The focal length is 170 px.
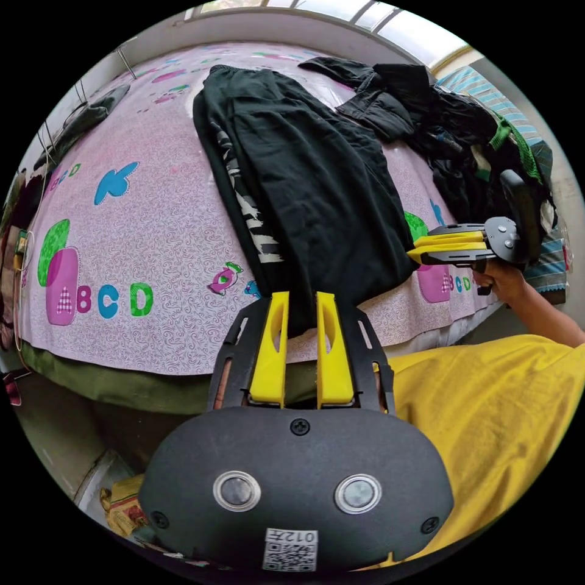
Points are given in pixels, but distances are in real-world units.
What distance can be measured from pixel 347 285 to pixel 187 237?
0.187 metres

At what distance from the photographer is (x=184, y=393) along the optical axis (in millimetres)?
149

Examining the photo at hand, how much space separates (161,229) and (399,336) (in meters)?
0.341

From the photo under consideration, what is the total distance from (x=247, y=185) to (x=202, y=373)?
0.209 metres

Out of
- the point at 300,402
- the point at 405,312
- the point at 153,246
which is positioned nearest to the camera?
the point at 153,246

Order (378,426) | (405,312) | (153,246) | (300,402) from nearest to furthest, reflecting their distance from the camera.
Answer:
(378,426)
(153,246)
(300,402)
(405,312)

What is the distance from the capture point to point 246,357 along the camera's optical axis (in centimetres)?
7.6

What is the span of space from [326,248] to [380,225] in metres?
0.085

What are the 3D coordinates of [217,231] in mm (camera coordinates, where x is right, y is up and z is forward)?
(-86, 73, 172)

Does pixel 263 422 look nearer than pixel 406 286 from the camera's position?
Yes

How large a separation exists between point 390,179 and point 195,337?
36.2 centimetres

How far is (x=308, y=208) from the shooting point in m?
0.179

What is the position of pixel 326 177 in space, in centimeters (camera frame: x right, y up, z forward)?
(4.3, 15.7, 18.9)

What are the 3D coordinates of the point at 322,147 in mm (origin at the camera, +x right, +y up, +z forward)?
(42, 219, 191)

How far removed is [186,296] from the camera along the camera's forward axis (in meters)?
0.153

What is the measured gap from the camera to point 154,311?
0.143 m

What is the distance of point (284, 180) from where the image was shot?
0.565ft

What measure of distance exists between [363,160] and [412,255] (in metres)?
0.173

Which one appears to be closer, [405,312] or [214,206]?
[214,206]

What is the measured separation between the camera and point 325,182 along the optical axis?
0.622 feet

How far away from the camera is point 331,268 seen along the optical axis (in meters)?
0.183

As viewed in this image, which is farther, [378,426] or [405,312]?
[405,312]

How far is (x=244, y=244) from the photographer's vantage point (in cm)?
17.4
